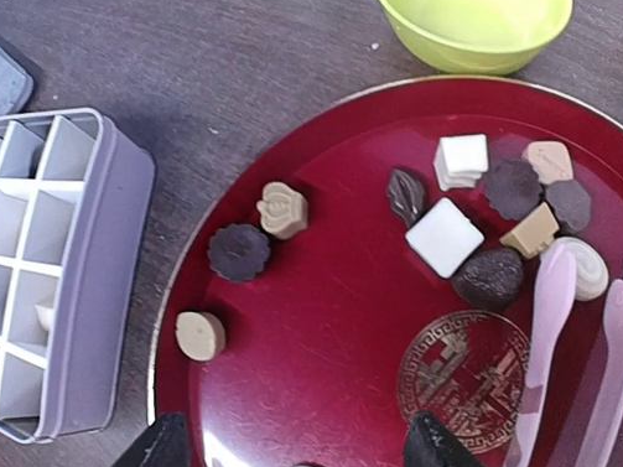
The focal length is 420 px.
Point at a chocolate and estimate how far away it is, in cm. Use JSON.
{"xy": [238, 254], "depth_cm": 19.9}
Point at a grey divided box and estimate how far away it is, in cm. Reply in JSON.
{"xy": [26, 231], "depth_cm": 19.8}
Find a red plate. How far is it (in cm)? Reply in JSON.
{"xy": [299, 390], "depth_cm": 18.9}
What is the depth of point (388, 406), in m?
0.177
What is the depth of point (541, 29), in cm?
19.3
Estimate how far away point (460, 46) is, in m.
0.174
